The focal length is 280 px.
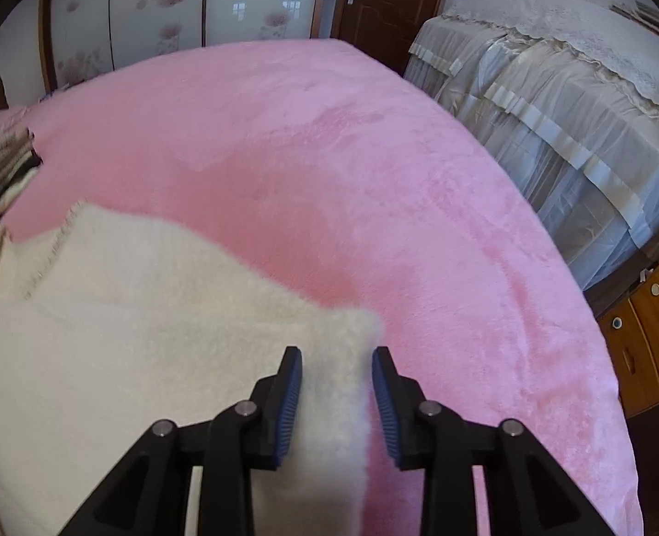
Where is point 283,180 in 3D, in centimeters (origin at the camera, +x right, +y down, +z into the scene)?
(-4.1, -7.7, 23.6)

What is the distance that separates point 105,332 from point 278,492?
13.0cm

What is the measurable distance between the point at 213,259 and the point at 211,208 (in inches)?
2.49

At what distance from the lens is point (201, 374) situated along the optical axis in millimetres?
121

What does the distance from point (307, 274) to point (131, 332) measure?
0.114 meters

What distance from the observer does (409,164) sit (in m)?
0.275

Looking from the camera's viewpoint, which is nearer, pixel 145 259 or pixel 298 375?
pixel 298 375

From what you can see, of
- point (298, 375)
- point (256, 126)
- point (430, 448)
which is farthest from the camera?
point (256, 126)

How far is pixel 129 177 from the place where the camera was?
0.233 m

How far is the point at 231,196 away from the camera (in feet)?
0.714

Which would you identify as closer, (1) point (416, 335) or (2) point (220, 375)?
(2) point (220, 375)

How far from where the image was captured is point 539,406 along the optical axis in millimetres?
133

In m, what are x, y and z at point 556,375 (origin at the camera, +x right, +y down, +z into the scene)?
(0.169, 0.079, 0.148)

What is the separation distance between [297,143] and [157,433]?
0.286 meters

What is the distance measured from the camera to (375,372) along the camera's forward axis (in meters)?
0.109

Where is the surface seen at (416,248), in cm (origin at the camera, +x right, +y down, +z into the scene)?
(6.4, -1.4, 20.1)

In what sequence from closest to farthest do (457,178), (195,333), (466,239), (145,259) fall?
(195,333), (145,259), (466,239), (457,178)

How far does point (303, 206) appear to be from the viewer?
21.6cm

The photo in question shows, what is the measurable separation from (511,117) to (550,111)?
0.147 metres

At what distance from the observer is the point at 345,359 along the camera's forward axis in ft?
0.418

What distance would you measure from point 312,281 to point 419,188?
148mm

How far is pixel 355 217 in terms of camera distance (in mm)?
214

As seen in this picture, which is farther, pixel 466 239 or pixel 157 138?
pixel 157 138
